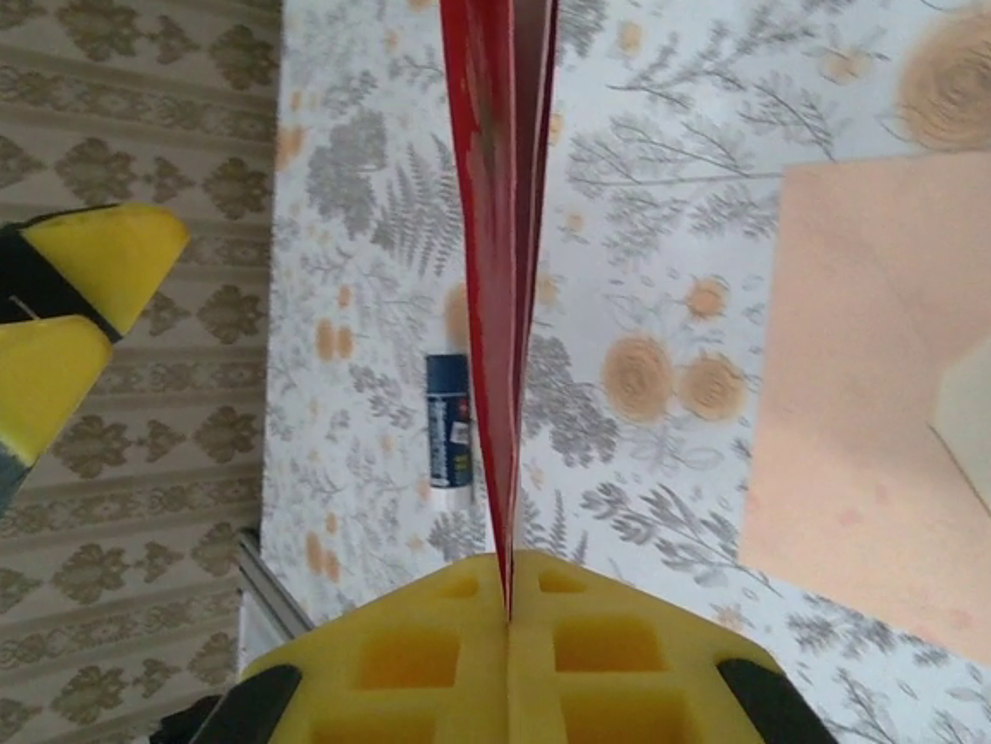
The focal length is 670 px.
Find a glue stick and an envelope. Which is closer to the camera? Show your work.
Glue stick: at (446, 369), depth ≈ 41.7 cm
Envelope: at (909, 257), depth ≈ 22.5 cm
Compare the depths: 22.5 < 41.7
Closer: envelope
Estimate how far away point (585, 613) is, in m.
0.072
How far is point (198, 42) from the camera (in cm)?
70.5
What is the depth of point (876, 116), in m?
0.234
